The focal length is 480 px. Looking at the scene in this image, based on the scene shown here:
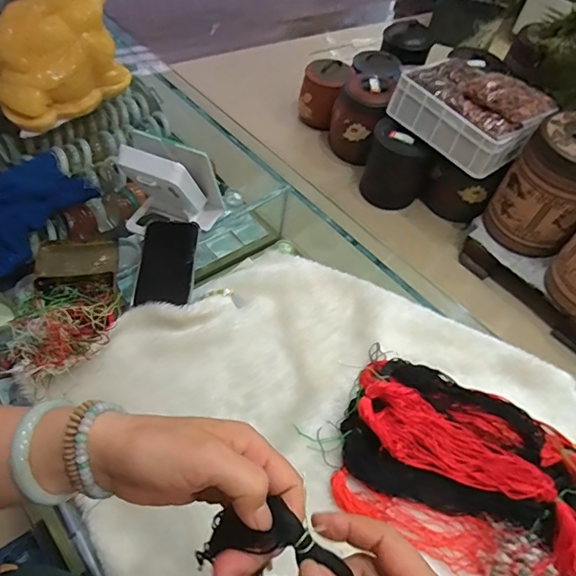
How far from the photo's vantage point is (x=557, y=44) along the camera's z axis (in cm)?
168.5

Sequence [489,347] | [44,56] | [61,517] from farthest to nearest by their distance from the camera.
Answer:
1. [44,56]
2. [489,347]
3. [61,517]

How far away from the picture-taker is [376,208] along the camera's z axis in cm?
217.8

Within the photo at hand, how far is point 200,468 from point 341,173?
2122 mm

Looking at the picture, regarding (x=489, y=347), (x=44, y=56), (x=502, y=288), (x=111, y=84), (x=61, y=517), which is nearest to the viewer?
(x=61, y=517)

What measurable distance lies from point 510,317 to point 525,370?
4.174 ft

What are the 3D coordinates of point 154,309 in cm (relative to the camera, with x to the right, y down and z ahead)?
(-17.6, 2.9, 61.0)

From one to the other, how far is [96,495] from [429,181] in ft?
6.409

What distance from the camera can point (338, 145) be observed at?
2261mm

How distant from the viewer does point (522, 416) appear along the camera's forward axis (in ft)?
1.782

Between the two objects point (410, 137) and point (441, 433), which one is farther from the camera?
point (410, 137)

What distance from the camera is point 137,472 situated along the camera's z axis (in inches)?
9.95

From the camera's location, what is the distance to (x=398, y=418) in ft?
1.766

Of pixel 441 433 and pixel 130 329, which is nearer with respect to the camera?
pixel 441 433

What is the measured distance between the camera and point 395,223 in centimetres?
213.9

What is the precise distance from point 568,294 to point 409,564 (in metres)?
1.664

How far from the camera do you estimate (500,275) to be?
1.886 metres

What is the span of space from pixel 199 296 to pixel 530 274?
4.942 ft

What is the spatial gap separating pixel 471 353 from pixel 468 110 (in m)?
1.343

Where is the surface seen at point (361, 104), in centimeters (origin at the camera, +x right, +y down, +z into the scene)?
(29.7, -77.3, 210.2)

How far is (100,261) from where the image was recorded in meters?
0.660

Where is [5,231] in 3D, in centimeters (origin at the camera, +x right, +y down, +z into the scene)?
(-42.8, -8.5, 69.0)

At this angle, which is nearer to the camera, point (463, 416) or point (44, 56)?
point (463, 416)
